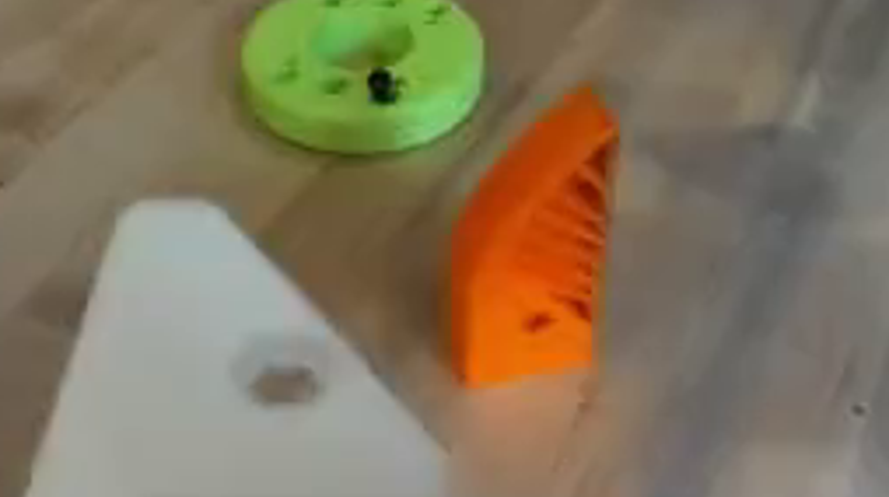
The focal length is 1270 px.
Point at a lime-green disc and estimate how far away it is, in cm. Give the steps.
Pixel: (362, 50)
Opposite edges: (243, 66), (484, 66)
Apparent size = 484 - 243 = 241 px
Physical size ≈ 8.7 cm
Distance = focal length × physical size / apparent size = 1270 × 8.7 / 241 = 45.8 cm
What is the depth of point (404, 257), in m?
0.407
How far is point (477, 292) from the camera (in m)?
0.342
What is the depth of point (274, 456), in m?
0.103
